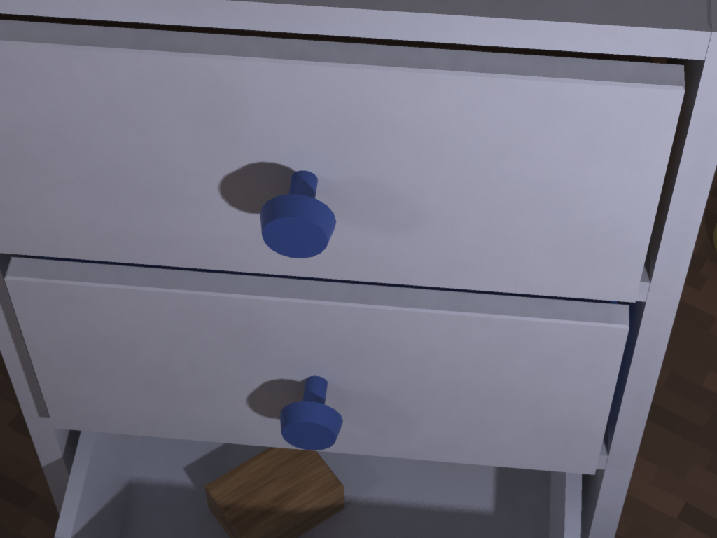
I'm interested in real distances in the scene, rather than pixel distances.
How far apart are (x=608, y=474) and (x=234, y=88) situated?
0.31 meters

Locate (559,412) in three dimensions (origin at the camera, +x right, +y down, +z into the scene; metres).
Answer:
(0.089, 0.064, 0.665)

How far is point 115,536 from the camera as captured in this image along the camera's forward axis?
2.728ft

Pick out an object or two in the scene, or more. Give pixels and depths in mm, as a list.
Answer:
- block [276,494]: 824 mm

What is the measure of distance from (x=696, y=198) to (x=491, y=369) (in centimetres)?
12.9

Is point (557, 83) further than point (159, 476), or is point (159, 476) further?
point (159, 476)

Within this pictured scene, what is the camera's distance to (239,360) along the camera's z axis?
658 millimetres

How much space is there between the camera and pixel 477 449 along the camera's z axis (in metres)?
0.70

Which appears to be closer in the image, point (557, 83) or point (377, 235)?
point (557, 83)

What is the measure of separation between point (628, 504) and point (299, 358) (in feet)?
0.98

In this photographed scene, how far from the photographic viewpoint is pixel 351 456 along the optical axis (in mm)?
870

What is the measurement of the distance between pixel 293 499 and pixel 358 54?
373mm

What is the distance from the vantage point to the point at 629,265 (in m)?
0.58

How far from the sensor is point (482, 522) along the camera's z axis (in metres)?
0.84

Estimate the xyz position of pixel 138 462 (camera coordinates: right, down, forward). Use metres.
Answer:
(-0.128, 0.112, 0.869)

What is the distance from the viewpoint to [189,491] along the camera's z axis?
2.812 ft

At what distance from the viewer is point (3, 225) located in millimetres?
598

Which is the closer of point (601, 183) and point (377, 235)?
point (601, 183)
